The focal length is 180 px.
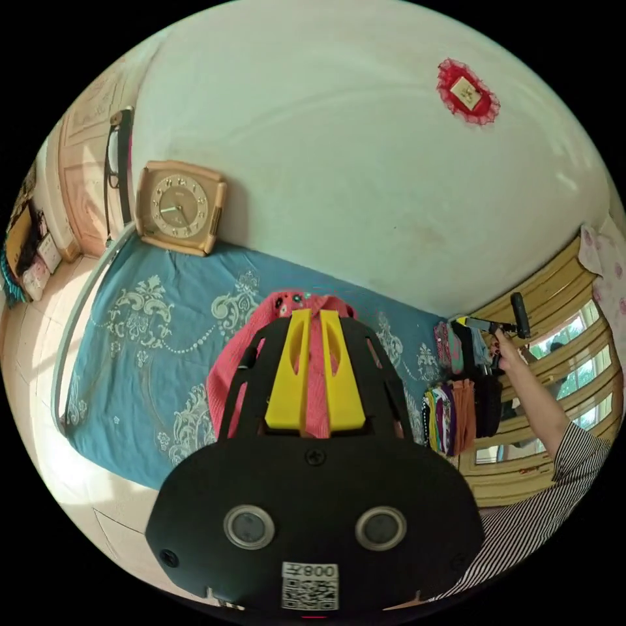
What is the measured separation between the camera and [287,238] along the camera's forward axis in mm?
811

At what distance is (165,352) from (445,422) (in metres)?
1.449

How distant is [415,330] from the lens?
1.275m

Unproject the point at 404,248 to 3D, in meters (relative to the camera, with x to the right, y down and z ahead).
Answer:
(0.473, -0.369, 0.862)

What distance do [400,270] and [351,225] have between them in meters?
0.449

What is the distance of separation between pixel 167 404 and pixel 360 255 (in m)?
1.057

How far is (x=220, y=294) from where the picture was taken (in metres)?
0.680

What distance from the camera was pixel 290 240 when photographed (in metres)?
0.818

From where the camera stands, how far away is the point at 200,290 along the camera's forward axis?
2.111 feet

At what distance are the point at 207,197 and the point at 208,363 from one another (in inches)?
24.12

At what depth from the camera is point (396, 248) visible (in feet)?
2.825

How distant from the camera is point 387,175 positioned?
53.1cm

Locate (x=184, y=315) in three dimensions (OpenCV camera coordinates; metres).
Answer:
(-0.486, -0.012, 0.578)

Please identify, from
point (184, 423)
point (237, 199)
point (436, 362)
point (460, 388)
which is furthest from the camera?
point (436, 362)

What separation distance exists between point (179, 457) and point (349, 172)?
112.9 centimetres

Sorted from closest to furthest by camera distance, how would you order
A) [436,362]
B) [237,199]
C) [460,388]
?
1. [237,199]
2. [460,388]
3. [436,362]

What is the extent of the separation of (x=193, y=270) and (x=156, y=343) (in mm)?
342

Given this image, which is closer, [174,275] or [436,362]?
[174,275]

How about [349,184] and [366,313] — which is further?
[366,313]

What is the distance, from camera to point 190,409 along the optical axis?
18.41 inches

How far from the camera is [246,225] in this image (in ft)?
2.364

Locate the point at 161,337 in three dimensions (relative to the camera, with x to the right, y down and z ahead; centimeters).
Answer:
(-54.2, 6.7, 50.5)

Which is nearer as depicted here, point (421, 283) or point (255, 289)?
point (255, 289)
